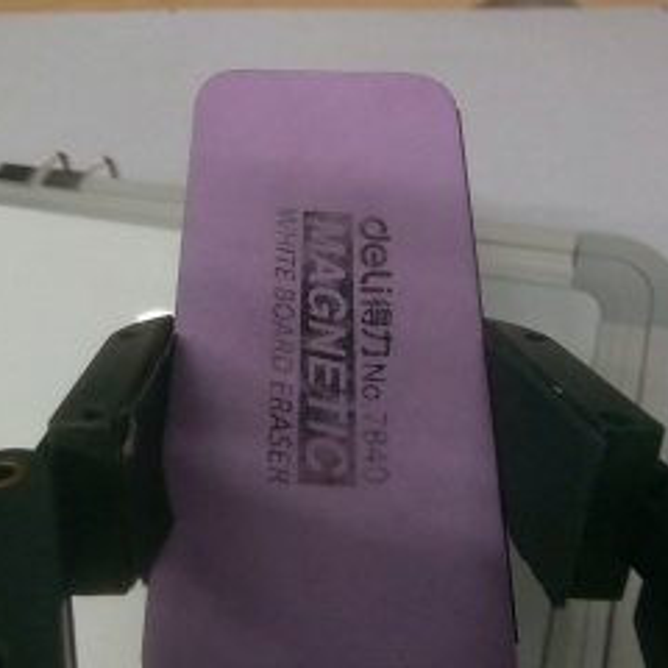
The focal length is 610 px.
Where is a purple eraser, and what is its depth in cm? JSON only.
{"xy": [332, 563], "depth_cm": 7.8}
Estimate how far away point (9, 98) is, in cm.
28.5
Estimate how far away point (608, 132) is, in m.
0.187
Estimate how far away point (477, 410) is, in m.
0.084
